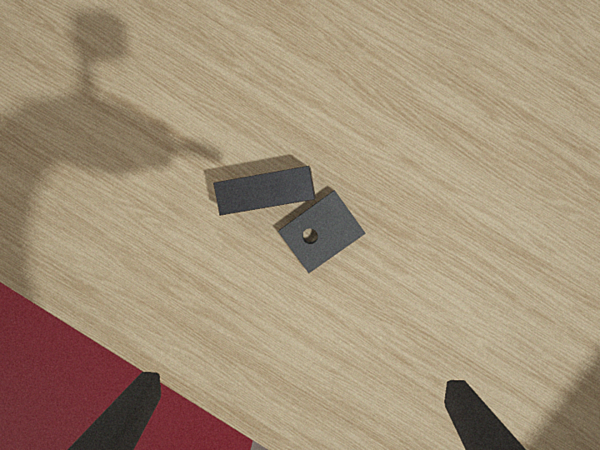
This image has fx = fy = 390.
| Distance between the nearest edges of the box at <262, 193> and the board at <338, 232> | 0.005 m |
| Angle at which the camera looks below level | 83 deg |
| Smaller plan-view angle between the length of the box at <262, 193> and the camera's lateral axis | 10 deg |
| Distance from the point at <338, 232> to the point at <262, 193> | 0.094 m |
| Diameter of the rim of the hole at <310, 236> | 0.017 m |
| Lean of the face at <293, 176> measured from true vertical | 90 deg |
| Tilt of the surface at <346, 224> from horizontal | 0 deg |
